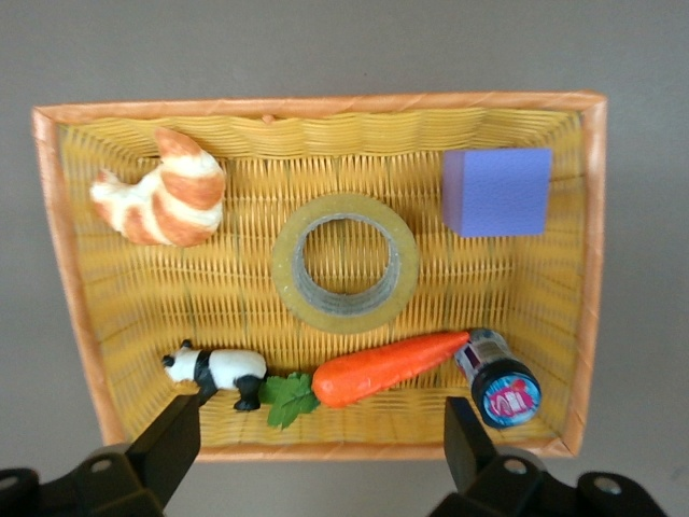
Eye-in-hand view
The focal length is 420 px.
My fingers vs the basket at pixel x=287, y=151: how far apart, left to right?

3.9 cm to the left.

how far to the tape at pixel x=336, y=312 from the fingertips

17.3 cm.

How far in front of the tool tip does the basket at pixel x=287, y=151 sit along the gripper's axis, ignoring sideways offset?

19.0 cm.

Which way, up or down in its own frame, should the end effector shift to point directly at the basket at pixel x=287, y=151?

Up.

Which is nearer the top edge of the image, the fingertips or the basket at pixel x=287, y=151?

The basket at pixel x=287, y=151.

